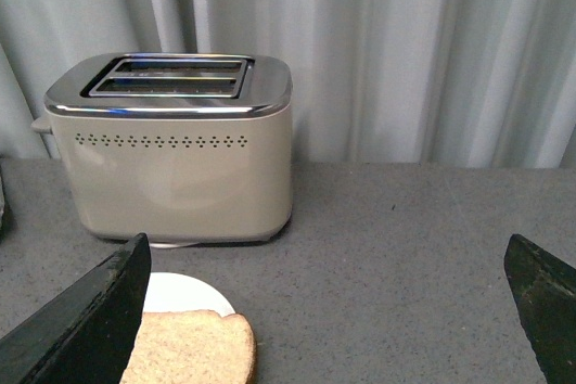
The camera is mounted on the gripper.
### Seen from the camera, to align the gripper with the toaster seen at x=173, y=142, should I move the gripper left or right?
[A] right
[B] left
B

### Viewing this photo on a small screen that starts at the top and scrolls down, which of the bread seen at x=190, y=355 or the toaster seen at x=173, y=142 comes into view first?
[A] the bread
[B] the toaster
B

### Which side of the image centre has room free of the bread seen at x=190, y=355, right or left?
[A] right
[B] left
A

### If we cropped this photo down to only its right half, would the toaster seen at x=173, y=142 still be in it?
[A] no
[B] yes
A

